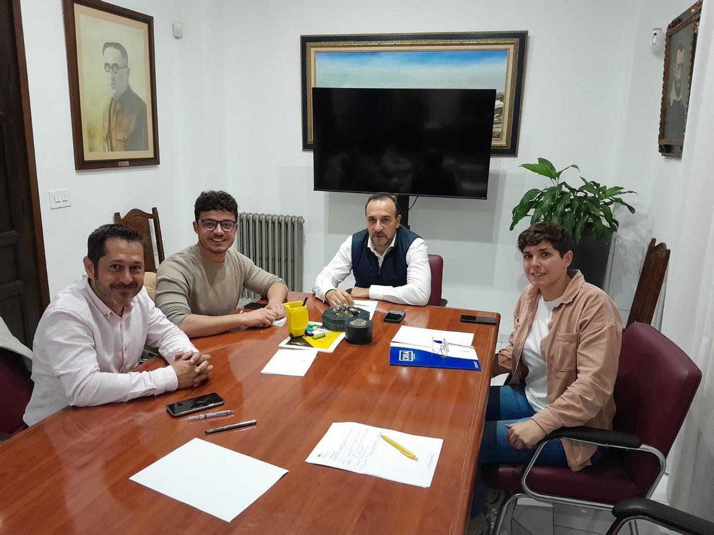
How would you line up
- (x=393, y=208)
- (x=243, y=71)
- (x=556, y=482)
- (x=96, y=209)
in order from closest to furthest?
(x=556, y=482)
(x=393, y=208)
(x=96, y=209)
(x=243, y=71)

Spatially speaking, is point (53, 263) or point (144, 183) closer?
point (53, 263)

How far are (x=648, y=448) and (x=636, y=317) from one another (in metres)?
1.81

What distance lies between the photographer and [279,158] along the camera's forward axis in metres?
4.42

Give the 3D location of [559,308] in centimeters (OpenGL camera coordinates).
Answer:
(69, -14, -178)

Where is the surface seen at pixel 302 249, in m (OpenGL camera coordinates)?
(-0.47, 0.15, -4.50)

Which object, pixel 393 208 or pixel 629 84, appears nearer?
pixel 393 208

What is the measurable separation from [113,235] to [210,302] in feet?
2.58

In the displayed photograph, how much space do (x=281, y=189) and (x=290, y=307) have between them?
2656mm

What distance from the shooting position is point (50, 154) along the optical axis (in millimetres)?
3123

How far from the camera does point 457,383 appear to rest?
1657 mm

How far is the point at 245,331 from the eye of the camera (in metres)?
2.07

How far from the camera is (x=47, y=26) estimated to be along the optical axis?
3021mm

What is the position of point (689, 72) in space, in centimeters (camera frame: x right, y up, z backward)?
(170, 100, -267)

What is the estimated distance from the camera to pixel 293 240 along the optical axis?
4.45 meters

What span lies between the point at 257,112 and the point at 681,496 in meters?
3.86

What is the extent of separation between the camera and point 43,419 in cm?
136

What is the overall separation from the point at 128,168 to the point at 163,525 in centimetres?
329

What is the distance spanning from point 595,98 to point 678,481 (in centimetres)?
269

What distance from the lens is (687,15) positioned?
2754mm

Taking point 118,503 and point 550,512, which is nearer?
point 118,503

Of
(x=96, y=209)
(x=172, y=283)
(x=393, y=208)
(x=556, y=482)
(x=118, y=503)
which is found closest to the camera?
(x=118, y=503)

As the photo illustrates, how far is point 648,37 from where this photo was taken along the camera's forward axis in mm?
3379
